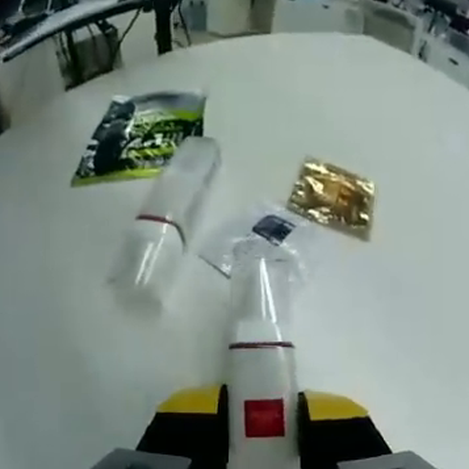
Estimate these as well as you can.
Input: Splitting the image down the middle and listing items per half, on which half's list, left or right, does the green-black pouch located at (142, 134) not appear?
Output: right
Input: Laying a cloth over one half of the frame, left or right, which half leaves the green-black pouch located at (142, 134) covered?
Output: left
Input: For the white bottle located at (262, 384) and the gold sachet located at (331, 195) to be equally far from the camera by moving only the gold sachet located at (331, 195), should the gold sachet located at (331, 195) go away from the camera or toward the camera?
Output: toward the camera
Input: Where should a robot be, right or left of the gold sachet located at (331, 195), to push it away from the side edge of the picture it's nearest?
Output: right
